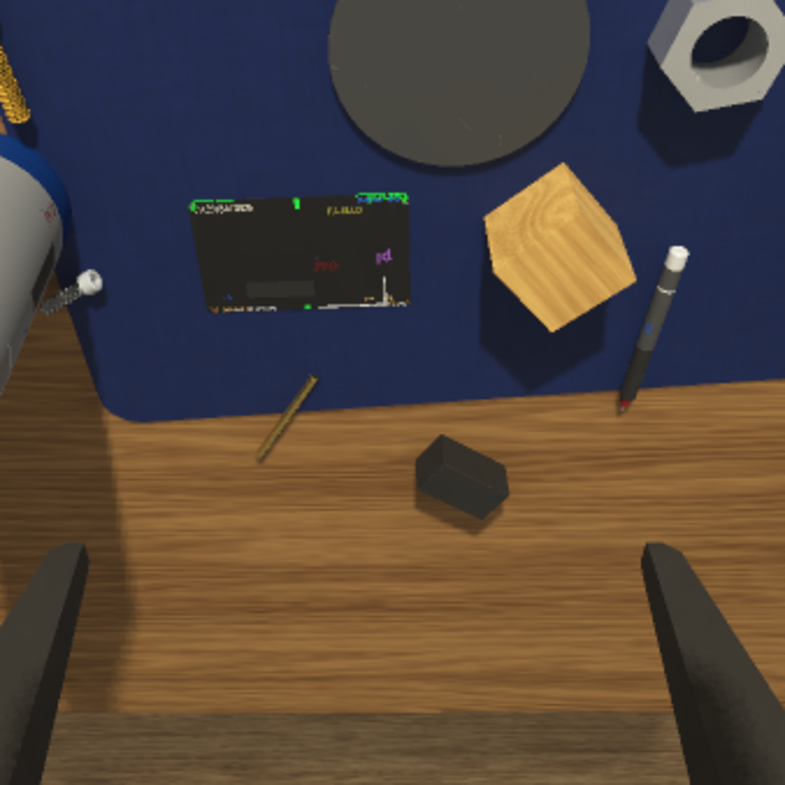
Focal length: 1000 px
left or right from the jaws to the cube at (x=558, y=249) = right
which closer to hand, the bolt at (x=73, y=291) or the coaster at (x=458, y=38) = the coaster
the card left/right from fingers = 2.3 cm to the left
the nut approach depth from fingertips = 25.4 cm
